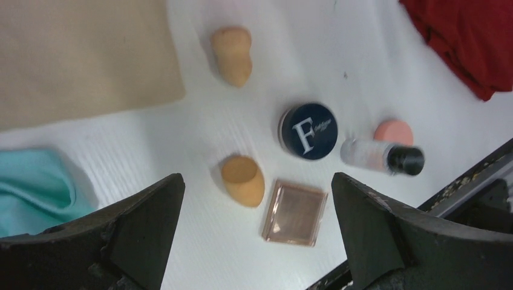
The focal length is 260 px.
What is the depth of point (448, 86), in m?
0.392
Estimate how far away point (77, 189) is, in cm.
21.5
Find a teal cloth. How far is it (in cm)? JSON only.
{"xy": [43, 202], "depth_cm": 20.2}
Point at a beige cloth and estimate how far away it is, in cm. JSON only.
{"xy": [89, 63], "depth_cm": 21.0}
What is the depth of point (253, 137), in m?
0.285
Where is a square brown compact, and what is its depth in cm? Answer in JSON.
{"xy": [298, 202], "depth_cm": 30.2}
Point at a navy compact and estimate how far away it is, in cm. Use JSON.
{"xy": [308, 129], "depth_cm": 28.0}
